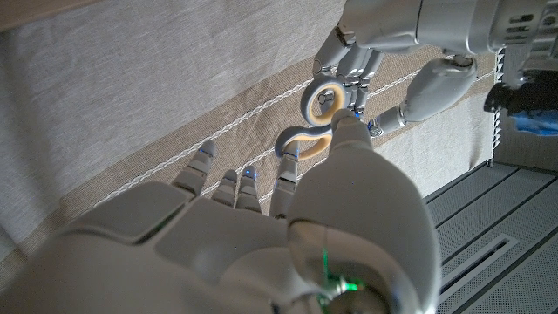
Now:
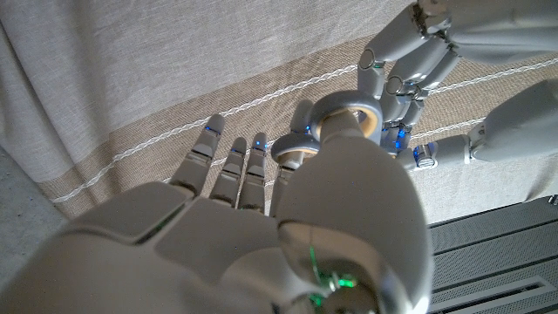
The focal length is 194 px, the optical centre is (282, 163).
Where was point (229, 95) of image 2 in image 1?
[189, 133]
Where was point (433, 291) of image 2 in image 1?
hidden
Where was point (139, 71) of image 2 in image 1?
[88, 127]
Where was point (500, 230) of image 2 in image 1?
[462, 202]
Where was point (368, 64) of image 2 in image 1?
moved
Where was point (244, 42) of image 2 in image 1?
[195, 81]
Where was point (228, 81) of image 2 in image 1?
[186, 120]
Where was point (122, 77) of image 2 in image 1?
[69, 136]
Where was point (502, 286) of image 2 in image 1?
[478, 252]
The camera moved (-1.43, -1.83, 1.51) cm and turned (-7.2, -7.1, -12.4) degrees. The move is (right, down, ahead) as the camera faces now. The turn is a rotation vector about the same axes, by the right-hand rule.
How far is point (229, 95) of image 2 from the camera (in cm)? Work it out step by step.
In image 1: (189, 133)
Lens distortion: small
Without the rotation = (189, 133) rotated by (7.2, 7.1, 12.4) degrees = (225, 93)
Parallax in x = 225 - 229 = -4 px, too small to triangulate
Estimated depth ≈ 46.7 cm
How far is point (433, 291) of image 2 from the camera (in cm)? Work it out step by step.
In image 1: hidden, so can't triangulate
Estimated depth ≈ 113.9 cm
